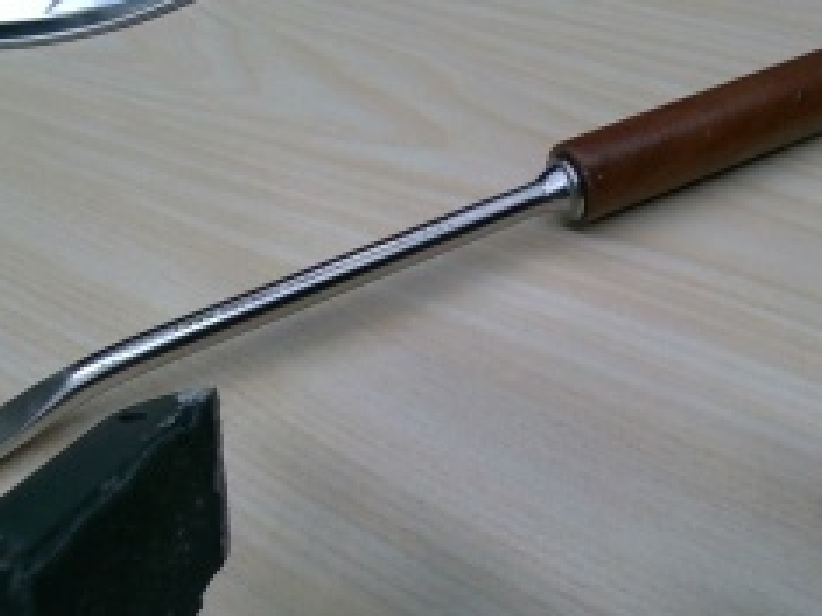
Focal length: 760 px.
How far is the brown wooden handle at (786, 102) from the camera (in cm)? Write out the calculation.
Actual span: about 1.7 cm
Opposite edges: (773, 67), (801, 139)
Span in the image = sqrt((801 - 773)^2 + (139 - 67)^2) = 77 px
Depth = focal length * actual span / span in the image = 760 * 1.7 / 77 = 16.8 cm
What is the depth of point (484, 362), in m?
0.14
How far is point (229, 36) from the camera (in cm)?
21.7
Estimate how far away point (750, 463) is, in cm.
13.0
